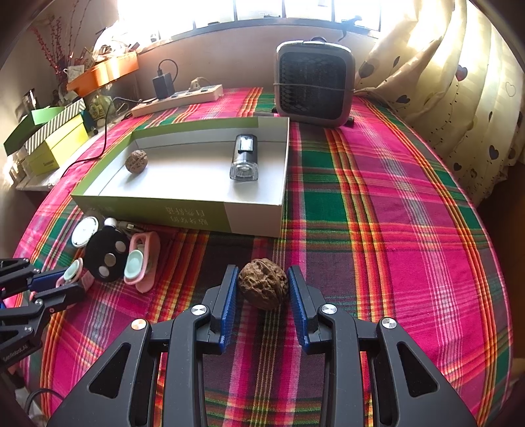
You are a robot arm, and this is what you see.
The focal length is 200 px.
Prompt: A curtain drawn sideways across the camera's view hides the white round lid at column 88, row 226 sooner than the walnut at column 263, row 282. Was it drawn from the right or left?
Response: left

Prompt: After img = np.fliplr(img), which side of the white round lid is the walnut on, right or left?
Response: left

